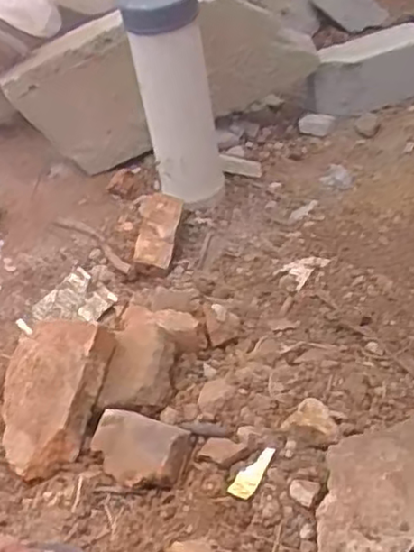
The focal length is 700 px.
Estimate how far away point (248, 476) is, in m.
0.612
